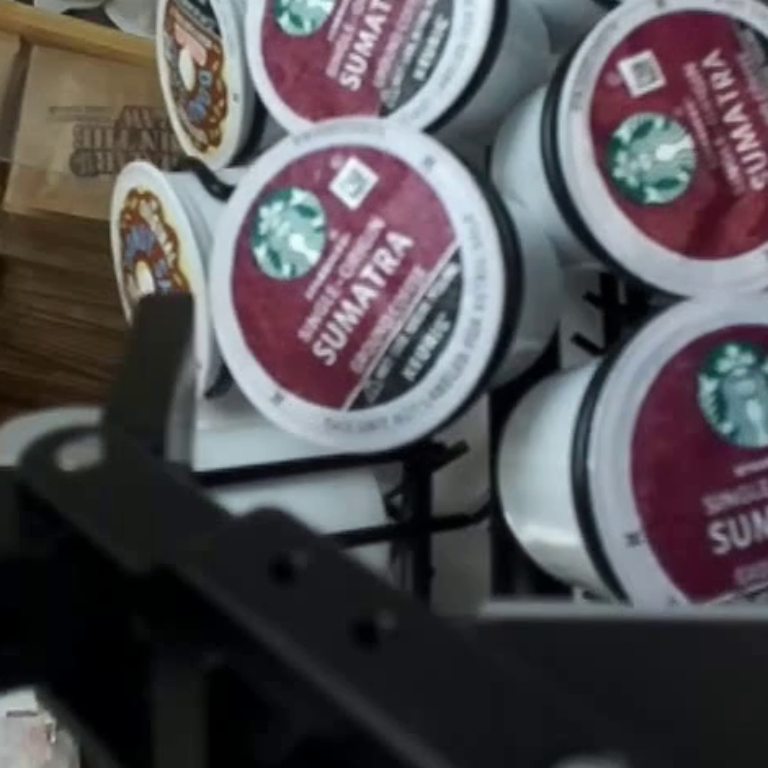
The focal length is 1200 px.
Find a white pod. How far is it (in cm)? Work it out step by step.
Location: (386, 290)
Opposite edges: (245, 175), (474, 396)
Size in the image = √((474 - 245)² + (396 - 175)²) = 318 px
Physical size ≈ 5.1 cm
Distance from the camera = focal length × physical size / size in the image = 1200 × 5.1 / 318 = 19.2 cm
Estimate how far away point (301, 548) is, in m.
0.094
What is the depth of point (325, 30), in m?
0.203
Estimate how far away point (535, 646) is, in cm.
9.2
